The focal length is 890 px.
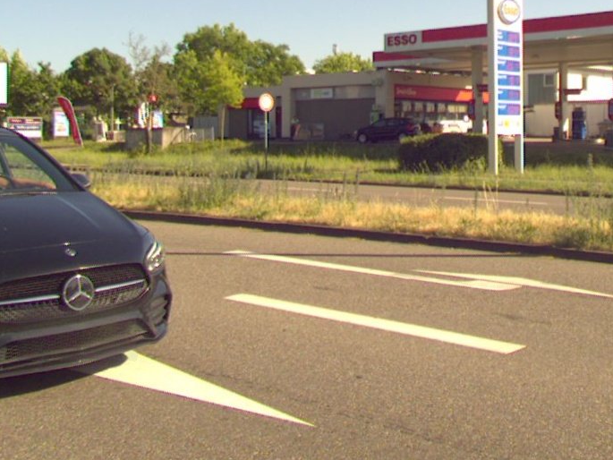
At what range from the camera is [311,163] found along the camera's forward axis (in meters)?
37.8

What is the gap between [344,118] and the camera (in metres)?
56.8

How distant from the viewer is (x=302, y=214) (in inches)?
504

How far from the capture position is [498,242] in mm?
10067

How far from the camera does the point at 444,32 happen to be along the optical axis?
4183 centimetres

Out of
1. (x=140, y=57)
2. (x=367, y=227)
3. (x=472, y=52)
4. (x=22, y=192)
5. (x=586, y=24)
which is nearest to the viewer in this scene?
(x=22, y=192)

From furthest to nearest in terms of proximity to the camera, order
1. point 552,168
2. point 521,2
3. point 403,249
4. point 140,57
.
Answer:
1. point 140,57
2. point 552,168
3. point 521,2
4. point 403,249

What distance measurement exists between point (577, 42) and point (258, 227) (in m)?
30.8

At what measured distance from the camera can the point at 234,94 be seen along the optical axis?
132 feet

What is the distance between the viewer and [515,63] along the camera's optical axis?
30.8m

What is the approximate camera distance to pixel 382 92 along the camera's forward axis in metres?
53.5

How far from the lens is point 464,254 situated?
9870 mm

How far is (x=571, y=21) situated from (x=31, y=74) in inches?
1812

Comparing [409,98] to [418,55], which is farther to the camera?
[409,98]

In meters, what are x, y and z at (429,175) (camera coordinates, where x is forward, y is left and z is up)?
(31.84, -4.42, 1.87)

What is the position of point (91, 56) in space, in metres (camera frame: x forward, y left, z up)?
(73.37, 17.36, 13.76)

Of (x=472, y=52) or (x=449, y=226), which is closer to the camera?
(x=449, y=226)

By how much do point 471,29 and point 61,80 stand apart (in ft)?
134

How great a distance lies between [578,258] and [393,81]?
45547 mm

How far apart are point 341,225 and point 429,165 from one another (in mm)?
20721

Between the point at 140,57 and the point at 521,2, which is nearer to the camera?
the point at 521,2

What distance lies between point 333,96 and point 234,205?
145ft

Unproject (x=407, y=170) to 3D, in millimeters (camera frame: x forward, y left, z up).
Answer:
(32964, -3761, 2133)
